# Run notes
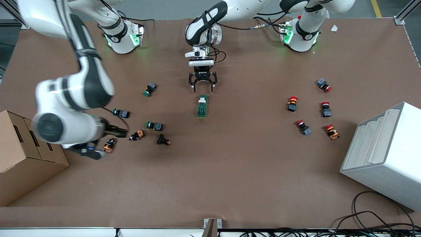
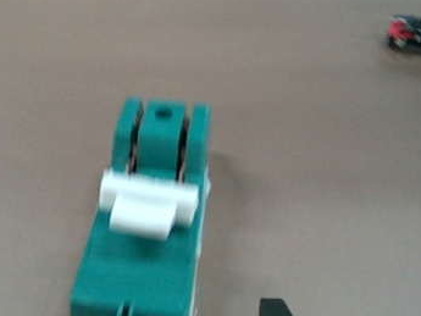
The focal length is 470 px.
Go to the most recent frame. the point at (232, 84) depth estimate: 32.3 cm
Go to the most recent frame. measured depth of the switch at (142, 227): 17.3 cm
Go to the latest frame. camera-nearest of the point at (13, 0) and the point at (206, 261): The point at (206, 261)
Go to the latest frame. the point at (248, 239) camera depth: 22.8 cm
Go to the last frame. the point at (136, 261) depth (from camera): 17.9 cm
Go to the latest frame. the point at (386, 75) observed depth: 34.4 cm
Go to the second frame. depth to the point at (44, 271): 20.5 cm
